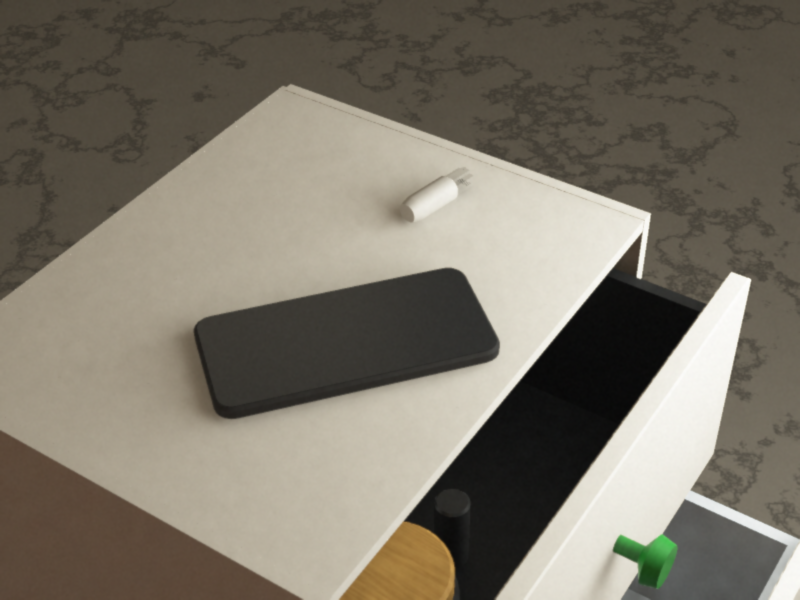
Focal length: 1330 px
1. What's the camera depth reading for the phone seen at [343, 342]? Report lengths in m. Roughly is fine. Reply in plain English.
Approximately 0.67 m.
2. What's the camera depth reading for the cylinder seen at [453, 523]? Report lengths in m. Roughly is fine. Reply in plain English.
Approximately 0.73 m.
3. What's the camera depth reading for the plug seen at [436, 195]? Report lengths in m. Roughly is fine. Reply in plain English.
Approximately 0.75 m.
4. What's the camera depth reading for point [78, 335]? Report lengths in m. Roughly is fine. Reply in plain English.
Approximately 0.68 m.
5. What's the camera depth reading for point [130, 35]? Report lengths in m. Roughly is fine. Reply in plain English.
Approximately 2.13 m.
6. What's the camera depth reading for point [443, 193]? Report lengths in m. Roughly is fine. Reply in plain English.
Approximately 0.75 m.
